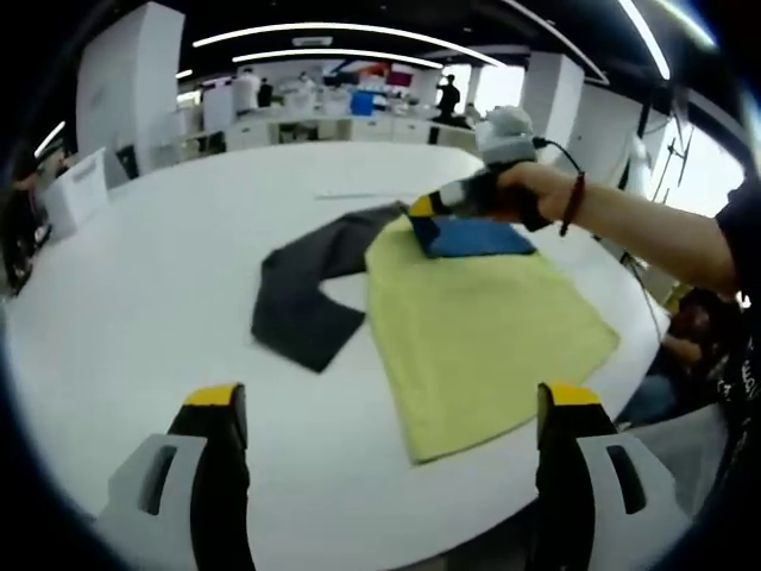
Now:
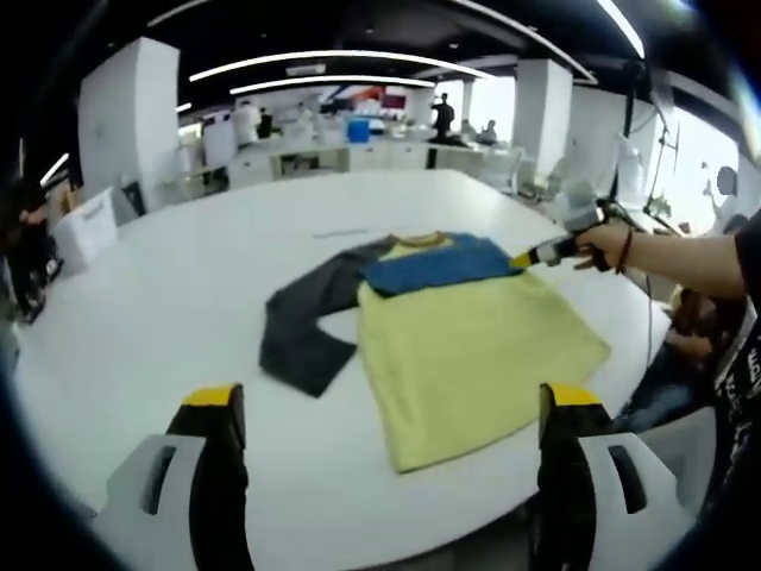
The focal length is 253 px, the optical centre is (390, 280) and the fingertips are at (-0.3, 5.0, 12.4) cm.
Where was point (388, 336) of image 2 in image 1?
[399, 308]
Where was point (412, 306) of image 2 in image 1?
[422, 277]
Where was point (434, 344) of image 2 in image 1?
[449, 318]
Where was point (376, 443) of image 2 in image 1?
[389, 428]
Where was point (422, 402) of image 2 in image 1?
[439, 382]
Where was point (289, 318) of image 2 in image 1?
[288, 281]
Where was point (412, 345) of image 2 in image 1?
[424, 320]
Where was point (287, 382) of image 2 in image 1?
[284, 354]
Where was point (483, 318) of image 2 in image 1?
[496, 294]
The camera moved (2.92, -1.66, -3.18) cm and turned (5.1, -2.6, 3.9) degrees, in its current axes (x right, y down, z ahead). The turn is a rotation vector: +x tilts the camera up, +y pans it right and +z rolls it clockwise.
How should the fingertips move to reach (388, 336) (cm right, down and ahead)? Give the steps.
In image 1: (399, 308)
Lens distortion: small
Corrected for the turn = (399, 308) rotated by (-5.1, 2.6, -3.9) degrees = (413, 330)
Parallax in x = 413 - 388 = 25 px
Pixels from centre = 413 - 390 = 23 px
Depth = (focal length * move right - pixels from centre * move ahead) / parallax = (253 * 2.92 - 23 * (-3.18)) / 25 = (738.76 - (-73.14)) / 25 = 811.9 / 25 = 32.5 cm
Right of the camera = (x - centre x) * depth / focal length = (388 - 390) * 32.5 / 253 = -0.3 cm
Down from the camera = (y - centre y) * depth / focal length = (336 - 280) * 32.5 / 253 = 7.2 cm
From the fingertips = (right, down, depth) - fingertips = (-0.3, 7.2, 32.5) - (-0.3, 5.0, 12.4) = (0.0, 2.2, 20.1) cm
Between the fingers? no
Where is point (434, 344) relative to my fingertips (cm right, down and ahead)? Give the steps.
In image 1: (449, 318)
Lens distortion: small
Corrected for the turn = (449, 318) rotated by (-5.1, 2.6, -3.9) degrees = (466, 337)
Parallax in x = 466 - 434 = 32 px
Pixels from centre = 466 - 390 = 76 px
Depth = (focal length * move right - pixels from centre * move ahead) / parallax = (253 * 2.92 - 76 * (-3.18)) / 32 = (738.76 - (-241.68)) / 32 = 980.44 / 32 = 30.6 cm
Right of the camera ~ 5.6 cm
Down from the camera ~ 8.0 cm
From the fingertips = (right, down, depth) - fingertips = (5.6, 8.0, 30.6) - (-0.3, 5.0, 12.4) = (5.9, 3.0, 18.2) cm
Between the fingers? no
